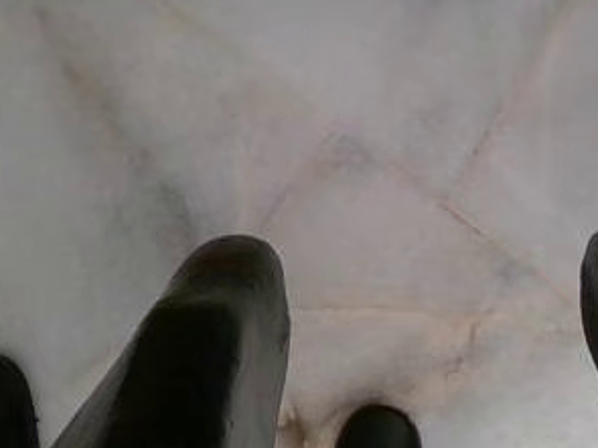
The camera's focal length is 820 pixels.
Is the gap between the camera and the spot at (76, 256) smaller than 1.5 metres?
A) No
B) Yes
B
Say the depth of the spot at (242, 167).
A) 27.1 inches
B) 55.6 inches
A
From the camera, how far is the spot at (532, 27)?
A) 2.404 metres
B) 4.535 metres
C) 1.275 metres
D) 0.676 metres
D
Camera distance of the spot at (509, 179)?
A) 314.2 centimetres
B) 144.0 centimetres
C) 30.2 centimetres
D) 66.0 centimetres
D
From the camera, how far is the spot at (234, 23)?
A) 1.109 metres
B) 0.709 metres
B
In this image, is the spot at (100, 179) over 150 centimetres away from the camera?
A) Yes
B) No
B
